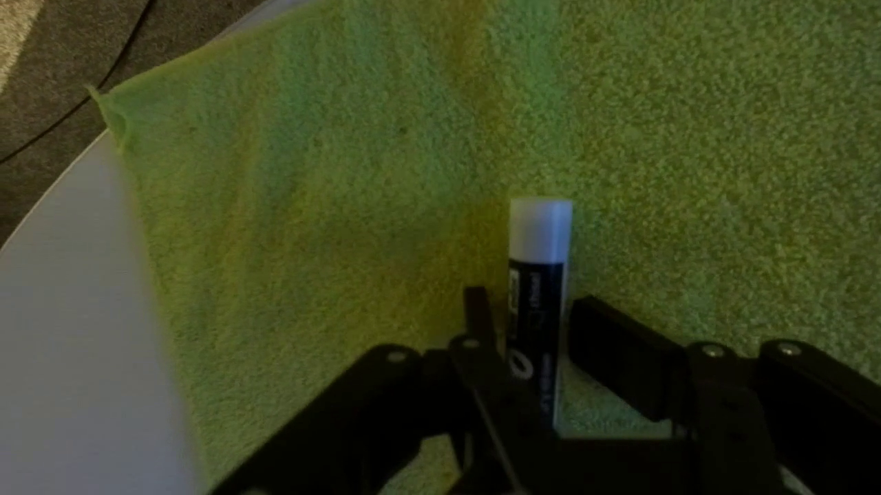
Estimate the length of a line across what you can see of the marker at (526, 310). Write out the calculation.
True span ≈ 1.7 cm
Edge pixels: (507, 309), (562, 313)
Apparent span = √((562 - 507)² + (313 - 309)²) = 55 px
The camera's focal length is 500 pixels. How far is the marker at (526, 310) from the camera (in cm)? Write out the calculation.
Distance from the camera = focal length × true span / apparent span = 500 × 1.7 / 55 = 15.5 cm
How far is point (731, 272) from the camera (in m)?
0.14
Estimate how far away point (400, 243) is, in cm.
18.0
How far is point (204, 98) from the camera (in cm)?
20.0
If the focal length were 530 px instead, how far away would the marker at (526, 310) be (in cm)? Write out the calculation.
Distance from the camera = focal length × true span / apparent span = 530 × 1.7 / 55 = 16.4 cm
